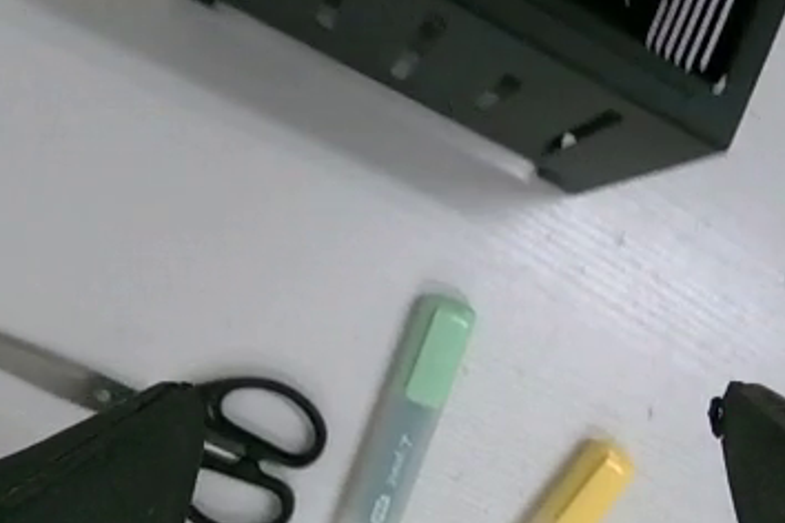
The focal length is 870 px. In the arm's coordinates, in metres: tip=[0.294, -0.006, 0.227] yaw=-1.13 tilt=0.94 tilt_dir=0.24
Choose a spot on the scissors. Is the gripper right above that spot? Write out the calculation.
Scissors: pixel (238, 453)
Spot straight below the gripper: (336, 358)
Error right in the image ≈ -0.039 m
Error up in the image ≈ -0.037 m
Image right, in the arm's axes = (cos(yaw), sin(yaw)) = (cos(-1.13), sin(-1.13)) = (0.427, -0.904)
Image up, in the arm's axes = (-sin(yaw), cos(yaw)) = (0.904, 0.427)
Move = error right × image right + error up × image up = -0.039 × (0.427, -0.904) + (-0.037) × (0.904, 0.427) = (-0.050, 0.019) m
Goal = tip + move = (0.294, -0.006) + (-0.050, 0.019) = (0.244, 0.013) m
Distance to move = √((-0.050)² + 0.019²) = 0.053 m
Lined up (within 0.02 m)? 0.053 ≥ 0.02, so no
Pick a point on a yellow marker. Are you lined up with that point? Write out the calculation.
Yellow marker: pixel (584, 493)
Spot straight below the gripper: (336, 358)
Error right in the image ≈ 0.104 m
Error up in the image ≈ -0.058 m
Image right, in the arm's axes = (cos(yaw), sin(yaw)) = (cos(-1.13), sin(-1.13)) = (0.427, -0.904)
Image up, in the arm's axes = (-sin(yaw), cos(yaw)) = (0.904, 0.427)
Move = error right × image right + error up × image up = 0.104 × (0.427, -0.904) + (-0.058) × (0.904, 0.427) = (-0.008, -0.119) m
Goal = tip + move = (0.294, -0.006) + (-0.008, -0.119) = (0.286, -0.125) m
Distance to move = √((-0.008)² + (-0.119)²) = 0.119 m
Lined up (within 0.02 m)? 0.119 ≥ 0.02, so no
